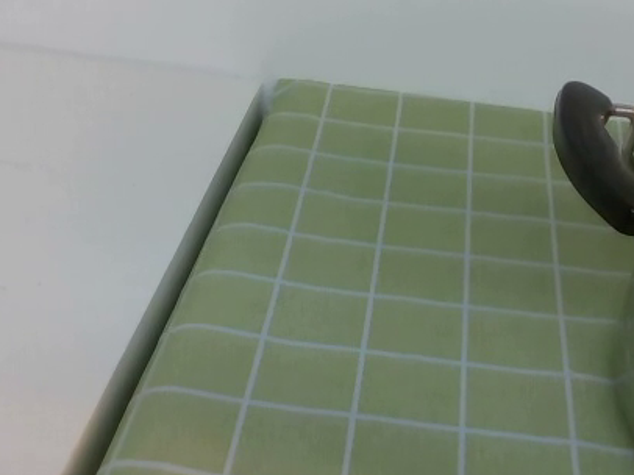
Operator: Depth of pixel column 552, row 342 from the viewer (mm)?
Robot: 486
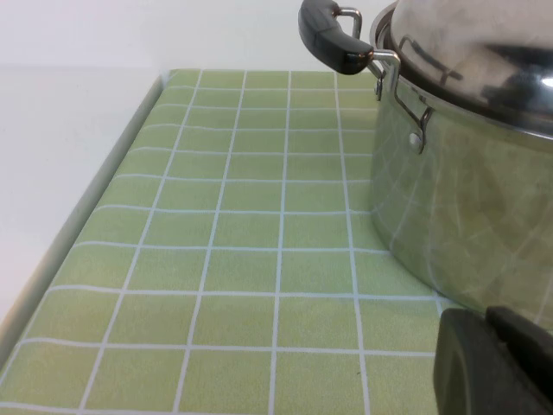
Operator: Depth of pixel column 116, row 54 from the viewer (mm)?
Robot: 626
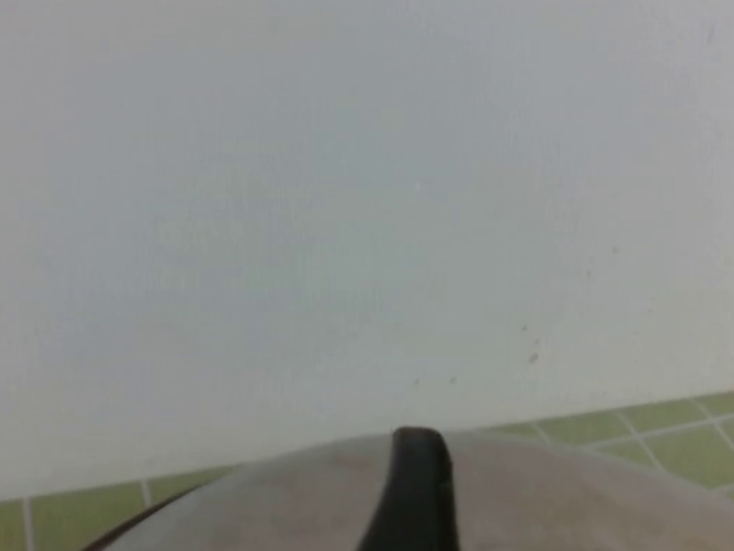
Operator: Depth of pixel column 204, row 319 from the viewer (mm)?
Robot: 364
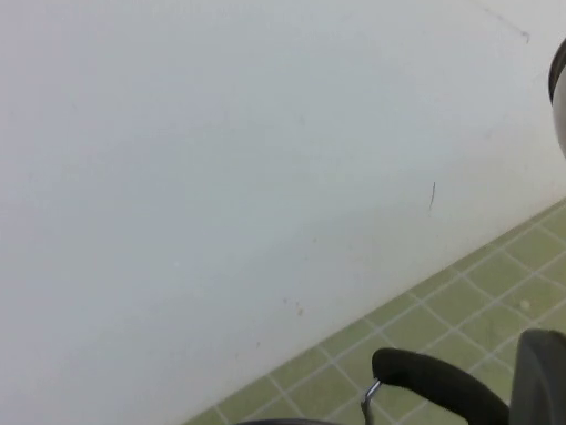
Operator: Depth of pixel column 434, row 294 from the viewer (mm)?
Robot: 641
